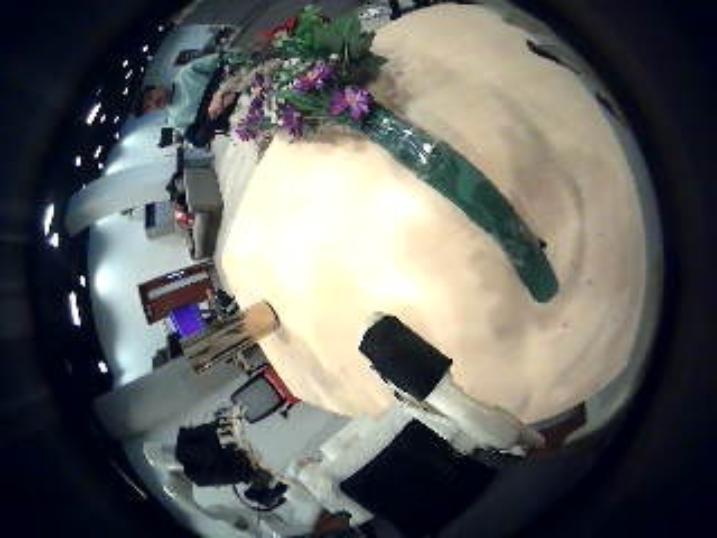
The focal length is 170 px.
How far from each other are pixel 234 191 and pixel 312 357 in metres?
2.333

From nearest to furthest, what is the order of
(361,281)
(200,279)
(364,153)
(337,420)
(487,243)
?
(487,243) → (364,153) → (361,281) → (337,420) → (200,279)

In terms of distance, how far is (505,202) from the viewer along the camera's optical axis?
0.355 feet

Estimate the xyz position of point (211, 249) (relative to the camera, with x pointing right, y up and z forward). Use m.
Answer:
(-2.861, 0.297, 2.769)

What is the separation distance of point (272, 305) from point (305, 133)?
17.88 inches

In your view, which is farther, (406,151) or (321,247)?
(321,247)

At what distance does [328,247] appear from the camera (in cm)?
28.6

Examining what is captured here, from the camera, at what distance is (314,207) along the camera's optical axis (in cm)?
27.8

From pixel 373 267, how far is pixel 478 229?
0.147 meters

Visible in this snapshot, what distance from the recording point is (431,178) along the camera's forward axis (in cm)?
12.6

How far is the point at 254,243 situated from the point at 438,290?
46.3cm

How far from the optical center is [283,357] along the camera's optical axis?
22.01 inches

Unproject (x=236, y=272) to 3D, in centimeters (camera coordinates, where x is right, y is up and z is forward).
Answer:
(-46.6, -3.0, 58.8)

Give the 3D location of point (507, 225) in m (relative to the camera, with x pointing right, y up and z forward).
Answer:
(0.130, 0.033, 0.110)

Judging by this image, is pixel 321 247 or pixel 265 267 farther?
pixel 265 267

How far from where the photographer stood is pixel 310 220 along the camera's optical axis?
292 millimetres

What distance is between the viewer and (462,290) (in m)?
0.186

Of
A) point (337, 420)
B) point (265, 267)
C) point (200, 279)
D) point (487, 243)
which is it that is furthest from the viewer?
point (200, 279)

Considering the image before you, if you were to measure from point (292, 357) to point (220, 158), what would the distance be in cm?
307.1

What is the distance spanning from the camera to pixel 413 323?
0.772 ft

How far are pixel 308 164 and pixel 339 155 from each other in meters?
0.068

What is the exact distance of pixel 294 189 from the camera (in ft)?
0.961

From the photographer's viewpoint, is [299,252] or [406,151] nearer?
[406,151]
